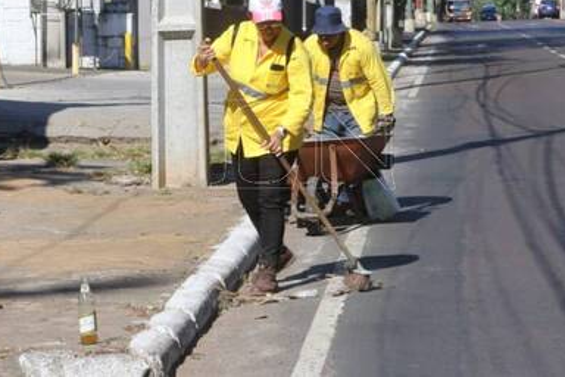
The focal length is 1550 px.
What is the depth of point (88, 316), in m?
7.31
